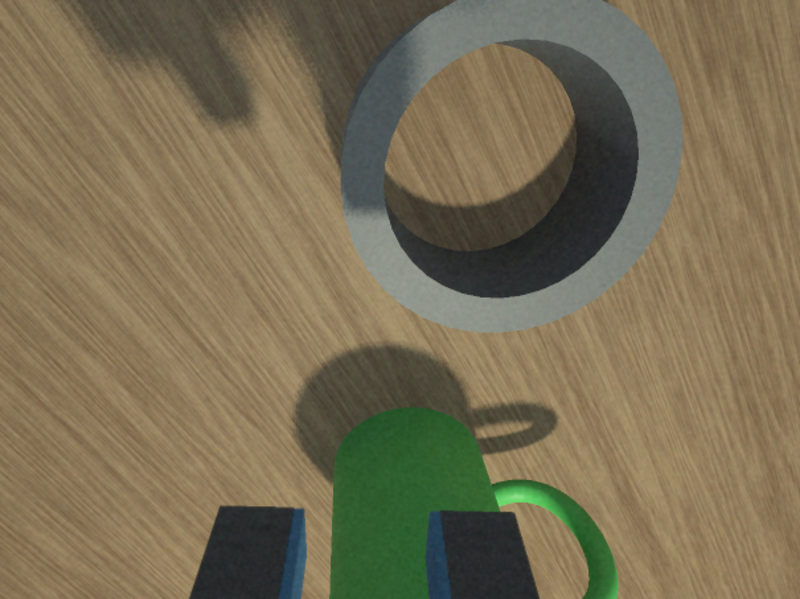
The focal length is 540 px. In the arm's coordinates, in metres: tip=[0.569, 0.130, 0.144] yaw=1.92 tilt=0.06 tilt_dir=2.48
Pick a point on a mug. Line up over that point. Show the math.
Mug: pixel (393, 515)
Spot straight below the gripper: (356, 262)
Error right in the image ≈ 0.013 m
Error up in the image ≈ -0.074 m
Image right, in the arm's axes = (cos(yaw), sin(yaw)) = (cos(1.92), sin(1.92)) = (-0.342, 0.940)
Image up, in the arm's axes = (-sin(yaw), cos(yaw)) = (-0.940, -0.342)
Move = error right × image right + error up × image up = 0.013 × (-0.342, 0.940) + (-0.074) × (-0.940, -0.342) = (0.065, 0.038) m
New position = tip + move = (0.569, 0.130) + (0.065, 0.038) = (0.634, 0.168) m
Length of the move = √(0.065² + 0.038²) = 0.075 m
Already lined up (within 0.02 m)? 0.075 ≥ 0.02, so no
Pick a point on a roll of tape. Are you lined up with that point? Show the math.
Roll of tape: pixel (595, 192)
Spot straight below the gripper: (356, 262)
Error right in the image ≈ 0.082 m
Error up in the image ≈ 0.035 m
Image right, in the arm's axes = (cos(yaw), sin(yaw)) = (cos(1.92), sin(1.92)) = (-0.342, 0.940)
Image up, in the arm's axes = (-sin(yaw), cos(yaw)) = (-0.940, -0.342)
Move = error right × image right + error up × image up = 0.082 × (-0.342, 0.940) + 0.035 × (-0.940, -0.342) = (-0.061, 0.065) m
New position = tip + move = (0.569, 0.130) + (-0.061, 0.065) = (0.508, 0.195) m
Length of the move = √((-0.061)² + 0.065²) = 0.089 m
Lined up (within 0.02 m)? 0.089 ≥ 0.02, so no
